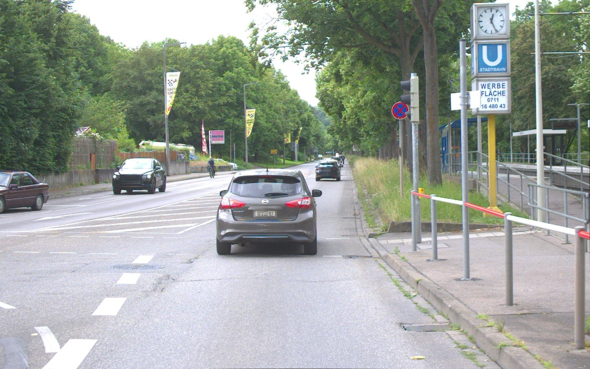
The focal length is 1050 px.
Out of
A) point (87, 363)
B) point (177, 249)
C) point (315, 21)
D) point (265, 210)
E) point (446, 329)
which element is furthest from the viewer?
point (315, 21)

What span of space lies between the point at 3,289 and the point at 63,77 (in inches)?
1478

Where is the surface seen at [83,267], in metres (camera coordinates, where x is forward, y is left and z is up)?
(16.24, 3.24, -1.34)

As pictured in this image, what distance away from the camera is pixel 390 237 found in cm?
2228

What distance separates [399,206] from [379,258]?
5627 millimetres

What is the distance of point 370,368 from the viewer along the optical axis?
835 cm

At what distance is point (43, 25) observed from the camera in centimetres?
5021

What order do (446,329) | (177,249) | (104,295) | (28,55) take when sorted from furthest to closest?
(28,55)
(177,249)
(104,295)
(446,329)

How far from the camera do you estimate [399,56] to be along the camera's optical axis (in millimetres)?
40904

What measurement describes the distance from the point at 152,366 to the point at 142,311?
123 inches

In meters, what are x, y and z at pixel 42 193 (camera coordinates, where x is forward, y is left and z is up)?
(35.15, 8.36, -0.41)

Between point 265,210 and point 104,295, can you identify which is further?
point 265,210

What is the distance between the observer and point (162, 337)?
9771mm

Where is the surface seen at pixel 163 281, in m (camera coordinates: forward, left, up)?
(14.55, 1.78, -1.38)

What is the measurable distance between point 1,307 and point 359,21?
2499cm

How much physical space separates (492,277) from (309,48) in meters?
24.1

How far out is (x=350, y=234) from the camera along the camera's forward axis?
2465cm

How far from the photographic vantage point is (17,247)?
20.1 meters

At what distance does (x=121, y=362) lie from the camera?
334 inches

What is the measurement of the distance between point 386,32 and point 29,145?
17515mm

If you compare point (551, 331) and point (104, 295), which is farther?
point (104, 295)

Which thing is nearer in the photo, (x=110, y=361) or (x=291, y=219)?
(x=110, y=361)

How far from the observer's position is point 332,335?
32.9 feet
